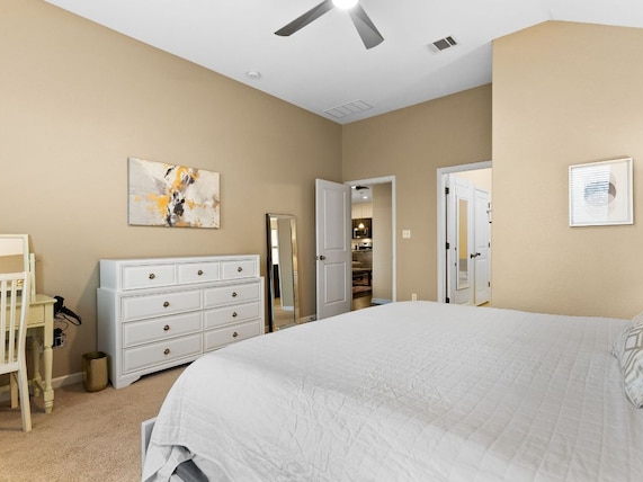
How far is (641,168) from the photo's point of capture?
2.56 m

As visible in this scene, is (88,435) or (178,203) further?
(178,203)

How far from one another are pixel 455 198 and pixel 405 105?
59.3 inches

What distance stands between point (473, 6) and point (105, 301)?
12.4 ft

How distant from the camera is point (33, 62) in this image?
2.79m

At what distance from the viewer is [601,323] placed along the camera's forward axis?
1789 mm

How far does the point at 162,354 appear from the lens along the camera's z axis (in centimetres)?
305

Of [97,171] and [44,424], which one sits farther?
[97,171]

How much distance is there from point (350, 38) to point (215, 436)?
3299 millimetres

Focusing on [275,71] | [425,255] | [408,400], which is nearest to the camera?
[408,400]

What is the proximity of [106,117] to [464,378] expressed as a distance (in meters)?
3.46

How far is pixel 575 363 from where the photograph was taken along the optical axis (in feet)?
4.03

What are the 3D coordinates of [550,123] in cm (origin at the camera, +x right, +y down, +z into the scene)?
(193, -99, 292)

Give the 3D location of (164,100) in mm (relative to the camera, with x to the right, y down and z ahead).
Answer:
(-1546, -1391, 3562)

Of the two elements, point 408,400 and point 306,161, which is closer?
point 408,400

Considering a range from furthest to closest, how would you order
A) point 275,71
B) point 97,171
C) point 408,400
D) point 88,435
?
point 275,71
point 97,171
point 88,435
point 408,400

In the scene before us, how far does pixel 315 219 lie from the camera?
5033 millimetres

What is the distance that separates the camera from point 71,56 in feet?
9.76

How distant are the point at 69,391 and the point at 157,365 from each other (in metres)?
0.62

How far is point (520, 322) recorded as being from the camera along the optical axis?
6.02 feet

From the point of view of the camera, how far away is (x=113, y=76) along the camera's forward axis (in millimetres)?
3207

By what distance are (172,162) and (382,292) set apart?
4.34 m

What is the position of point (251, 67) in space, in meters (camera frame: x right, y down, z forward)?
(-0.74, -1.86, 3.81)
